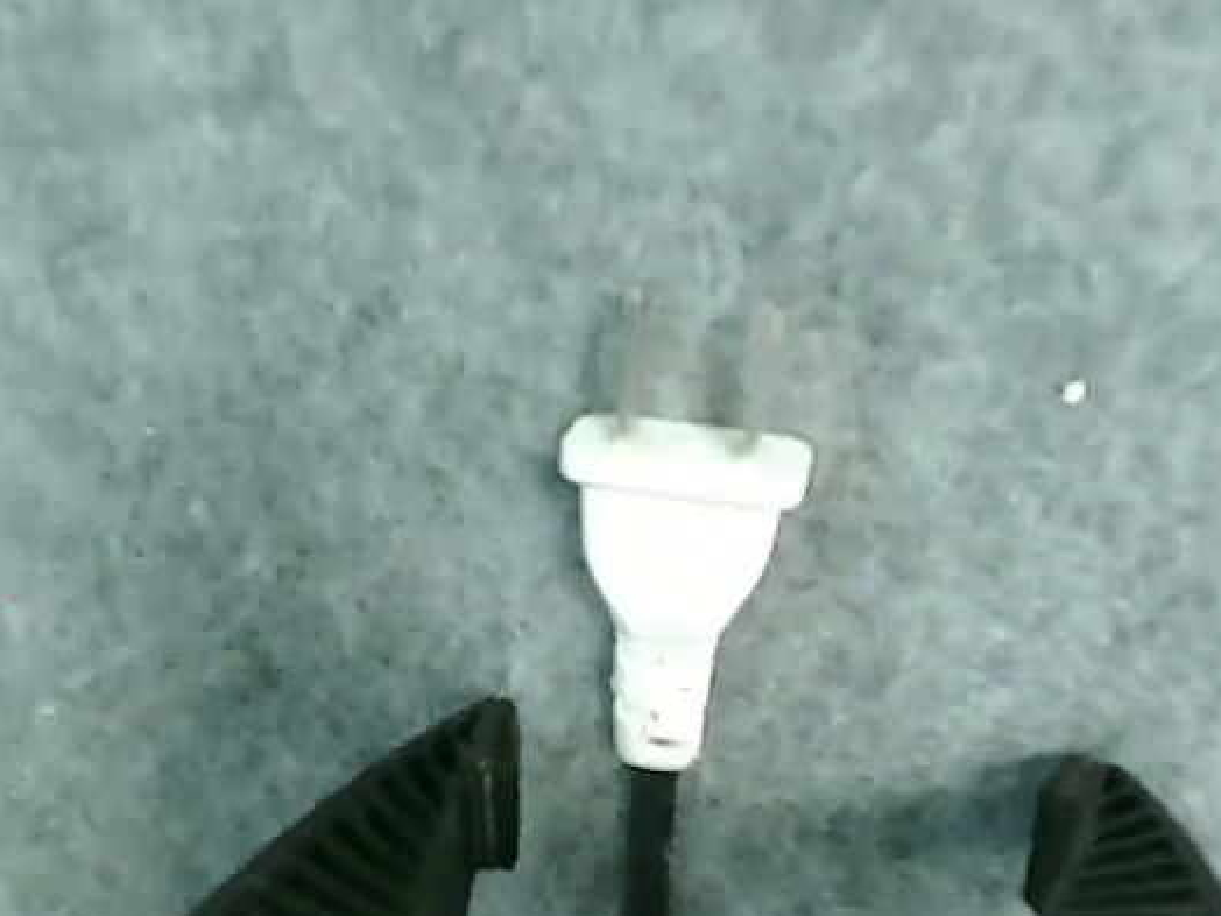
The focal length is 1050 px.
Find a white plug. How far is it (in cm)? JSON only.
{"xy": [686, 502], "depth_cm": 11.2}
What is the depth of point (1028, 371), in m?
0.104
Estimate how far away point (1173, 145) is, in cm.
9.6
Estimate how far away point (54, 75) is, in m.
0.119
